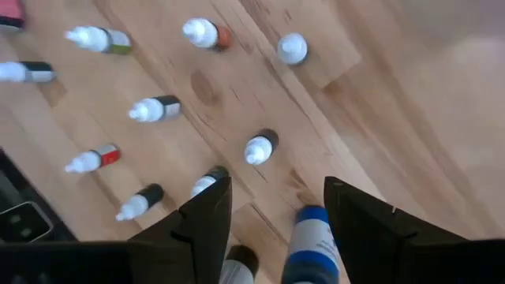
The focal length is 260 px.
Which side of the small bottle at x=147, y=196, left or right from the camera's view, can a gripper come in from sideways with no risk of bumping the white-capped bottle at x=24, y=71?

right

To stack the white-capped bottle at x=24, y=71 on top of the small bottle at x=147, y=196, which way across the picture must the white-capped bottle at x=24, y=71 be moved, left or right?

right

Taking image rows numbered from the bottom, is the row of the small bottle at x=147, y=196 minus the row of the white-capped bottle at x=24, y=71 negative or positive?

negative

